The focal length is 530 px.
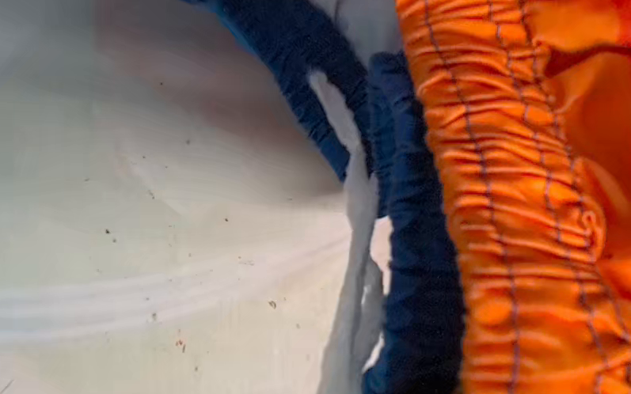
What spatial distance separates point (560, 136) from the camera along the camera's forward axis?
9.1 centimetres

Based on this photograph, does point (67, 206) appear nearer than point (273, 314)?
Yes

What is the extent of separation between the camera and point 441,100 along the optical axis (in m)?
0.095

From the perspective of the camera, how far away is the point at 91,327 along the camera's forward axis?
22.7 centimetres

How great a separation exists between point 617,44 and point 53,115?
0.686 feet

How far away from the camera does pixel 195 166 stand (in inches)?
9.91

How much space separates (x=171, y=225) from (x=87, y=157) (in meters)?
0.042

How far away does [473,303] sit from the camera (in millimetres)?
81

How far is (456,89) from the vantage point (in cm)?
9.4

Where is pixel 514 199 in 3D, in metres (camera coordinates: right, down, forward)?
(0.034, 0.001, 0.085)

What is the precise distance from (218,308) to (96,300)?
47mm

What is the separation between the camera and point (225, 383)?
0.800 ft

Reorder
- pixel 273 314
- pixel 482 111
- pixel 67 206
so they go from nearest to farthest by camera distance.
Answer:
pixel 482 111 < pixel 67 206 < pixel 273 314

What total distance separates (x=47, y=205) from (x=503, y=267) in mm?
196

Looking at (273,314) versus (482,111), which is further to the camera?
(273,314)

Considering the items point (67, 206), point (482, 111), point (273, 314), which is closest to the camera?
point (482, 111)

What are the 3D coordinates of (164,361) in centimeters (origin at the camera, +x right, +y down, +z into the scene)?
(-6.0, 6.3, 23.5)

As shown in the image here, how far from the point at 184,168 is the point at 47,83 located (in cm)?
6.0

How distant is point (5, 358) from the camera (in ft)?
0.703

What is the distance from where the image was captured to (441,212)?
9.7 centimetres

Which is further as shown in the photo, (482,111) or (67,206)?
(67,206)

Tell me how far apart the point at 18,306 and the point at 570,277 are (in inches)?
8.01

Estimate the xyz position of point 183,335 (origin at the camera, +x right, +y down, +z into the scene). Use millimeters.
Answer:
(-53, 55, 240)
